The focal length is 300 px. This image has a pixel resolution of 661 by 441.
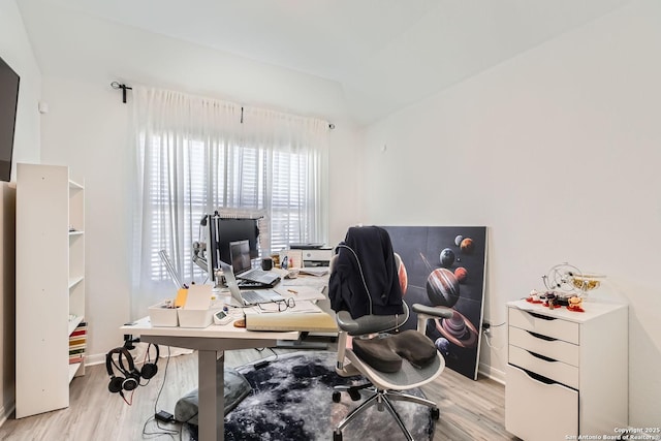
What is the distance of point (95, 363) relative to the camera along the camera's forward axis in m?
2.80

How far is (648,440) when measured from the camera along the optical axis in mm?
1718

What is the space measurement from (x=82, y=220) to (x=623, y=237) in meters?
4.06

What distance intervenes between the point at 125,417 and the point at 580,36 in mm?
3984

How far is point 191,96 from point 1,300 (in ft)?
7.44

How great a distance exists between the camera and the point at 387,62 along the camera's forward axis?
10.2 ft

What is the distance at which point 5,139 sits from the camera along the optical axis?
186cm

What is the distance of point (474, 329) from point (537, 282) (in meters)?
0.66

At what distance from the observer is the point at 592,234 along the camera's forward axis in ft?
6.54

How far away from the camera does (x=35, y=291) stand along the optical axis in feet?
6.80

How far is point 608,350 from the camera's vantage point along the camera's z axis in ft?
5.69

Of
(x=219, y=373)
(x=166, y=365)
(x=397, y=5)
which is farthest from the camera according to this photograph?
(x=166, y=365)

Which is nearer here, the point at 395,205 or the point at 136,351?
the point at 136,351

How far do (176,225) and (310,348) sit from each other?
1856 mm

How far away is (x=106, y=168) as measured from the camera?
2.87 m

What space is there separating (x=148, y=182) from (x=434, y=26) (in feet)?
9.69

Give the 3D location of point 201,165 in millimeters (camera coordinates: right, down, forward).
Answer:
(-1367, -582, 3234)

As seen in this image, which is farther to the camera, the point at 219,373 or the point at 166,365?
the point at 166,365

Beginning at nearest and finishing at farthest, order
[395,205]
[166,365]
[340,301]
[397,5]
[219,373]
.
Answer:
[219,373]
[340,301]
[397,5]
[166,365]
[395,205]

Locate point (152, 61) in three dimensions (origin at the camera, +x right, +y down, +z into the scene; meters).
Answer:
(-1.70, -1.52, 2.91)

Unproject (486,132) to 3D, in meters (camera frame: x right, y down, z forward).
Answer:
(1.37, -0.77, 2.66)

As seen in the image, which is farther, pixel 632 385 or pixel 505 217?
pixel 505 217

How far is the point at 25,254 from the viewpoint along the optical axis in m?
2.05
